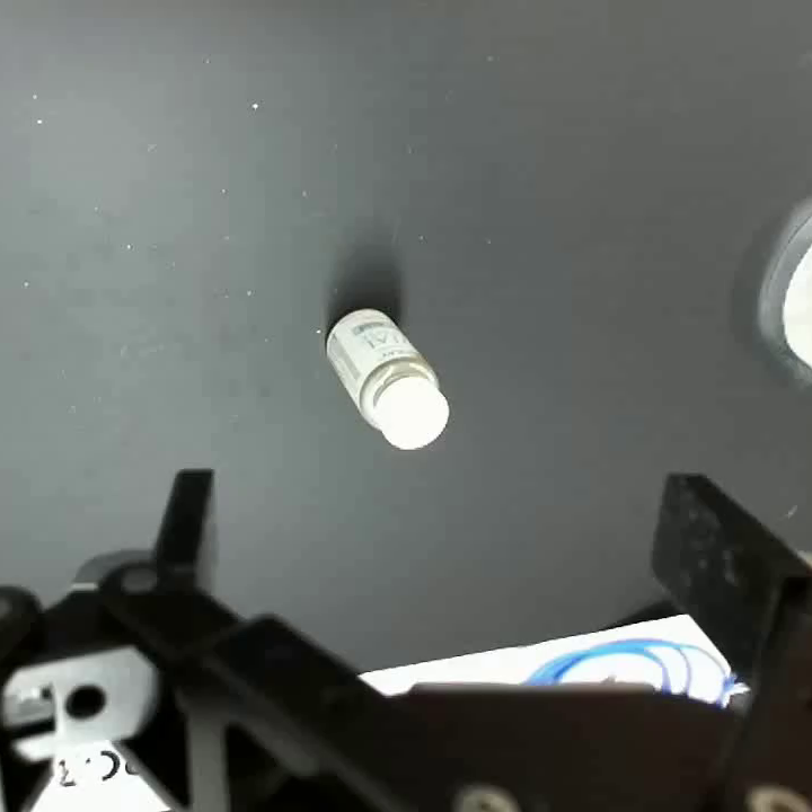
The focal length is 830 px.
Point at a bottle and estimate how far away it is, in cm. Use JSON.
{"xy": [386, 373], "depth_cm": 47.9}
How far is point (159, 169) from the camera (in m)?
0.484
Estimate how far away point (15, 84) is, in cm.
44.4
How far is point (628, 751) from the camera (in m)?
0.086
